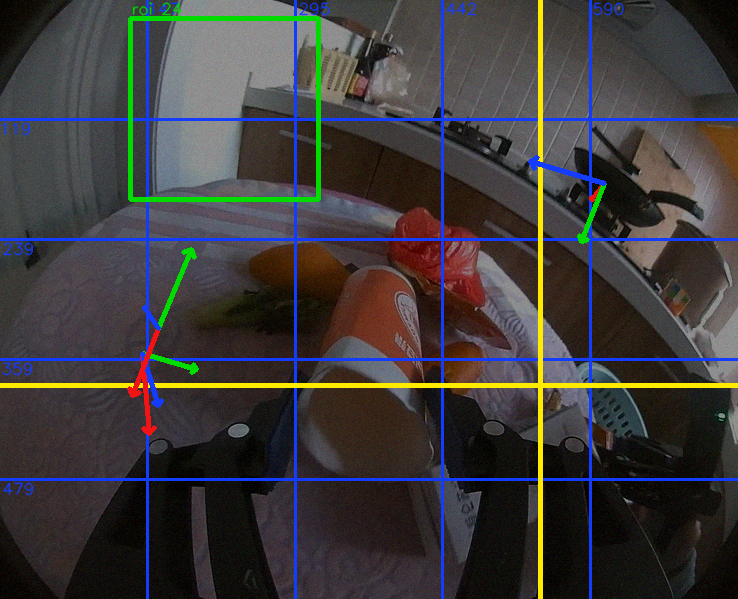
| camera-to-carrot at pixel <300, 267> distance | 19.0 cm |
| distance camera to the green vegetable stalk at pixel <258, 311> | 17.2 cm |
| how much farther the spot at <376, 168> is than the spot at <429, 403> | 39.6 cm |
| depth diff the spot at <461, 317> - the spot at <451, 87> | -53.7 cm |
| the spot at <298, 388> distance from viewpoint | 10.2 cm |
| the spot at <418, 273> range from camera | 24.6 cm |
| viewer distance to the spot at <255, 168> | 62.9 cm |
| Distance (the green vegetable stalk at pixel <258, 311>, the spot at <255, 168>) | 62.1 cm |
